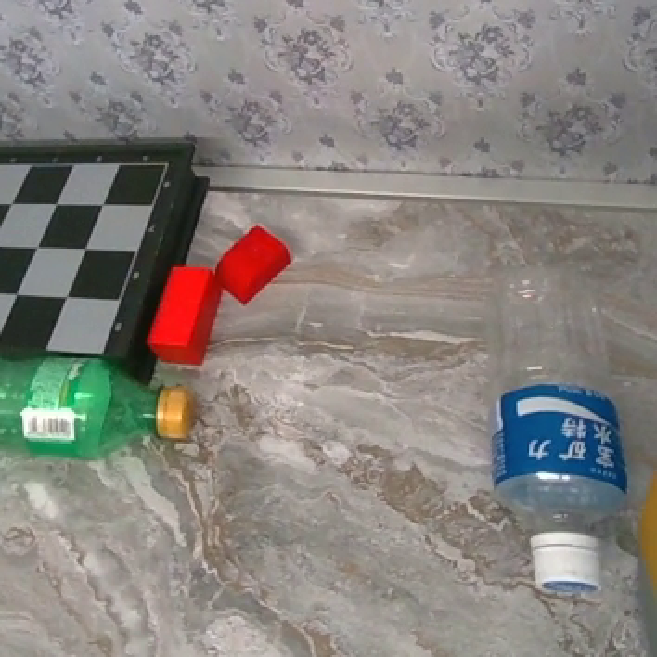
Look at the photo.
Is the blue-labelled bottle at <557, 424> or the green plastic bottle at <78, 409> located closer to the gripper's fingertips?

blue-labelled bottle

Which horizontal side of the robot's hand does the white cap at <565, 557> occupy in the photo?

right

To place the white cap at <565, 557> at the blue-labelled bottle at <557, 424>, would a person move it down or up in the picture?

up

